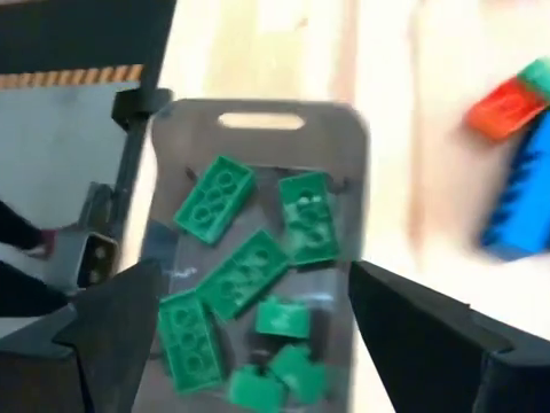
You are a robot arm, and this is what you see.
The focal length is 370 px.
How much should the end effector move right or left, up or down, and forward or back to get to the grey translucent bin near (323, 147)?
Right 58 millimetres, up 4 millimetres and forward 166 millimetres.
Along the approach axis only, how far from the fingertips to the long blue brick near (517, 231)?
108 millimetres.
Robot self-check: advance 100 millimetres in gripper direction; still short of the orange brick near (504, 110)?
Yes.
